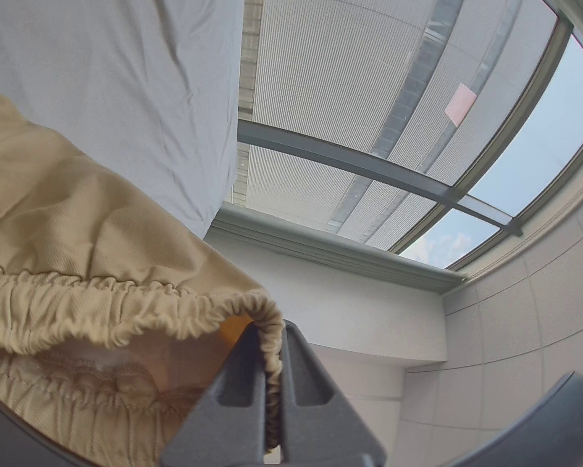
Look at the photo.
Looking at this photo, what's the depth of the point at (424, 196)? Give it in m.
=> 1.397 meters
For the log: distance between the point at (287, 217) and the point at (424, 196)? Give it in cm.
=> 111.4 centimeters
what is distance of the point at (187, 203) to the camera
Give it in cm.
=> 86.5 centimeters
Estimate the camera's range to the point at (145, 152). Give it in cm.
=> 47.6 centimeters
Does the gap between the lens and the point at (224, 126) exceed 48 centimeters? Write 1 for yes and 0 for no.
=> 1
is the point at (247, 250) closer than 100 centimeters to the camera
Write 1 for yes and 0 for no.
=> 0
